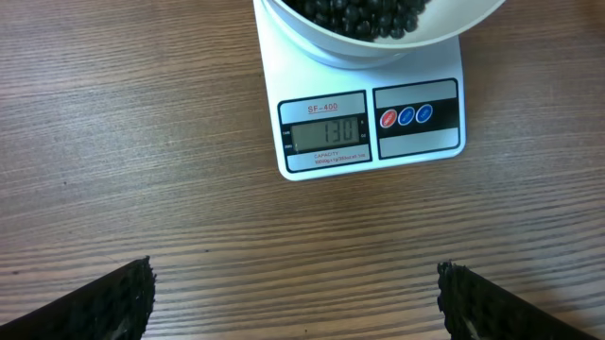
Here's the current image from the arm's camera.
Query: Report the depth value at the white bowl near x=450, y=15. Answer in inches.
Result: 7.5 in
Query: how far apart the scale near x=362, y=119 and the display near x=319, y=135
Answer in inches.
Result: 1.4 in
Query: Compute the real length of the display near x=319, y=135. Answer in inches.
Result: 2.0 in
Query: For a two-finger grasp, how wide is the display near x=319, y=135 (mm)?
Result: 21 mm
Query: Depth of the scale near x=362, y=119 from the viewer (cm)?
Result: 23.7 cm
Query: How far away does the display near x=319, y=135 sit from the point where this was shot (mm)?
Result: 237 mm
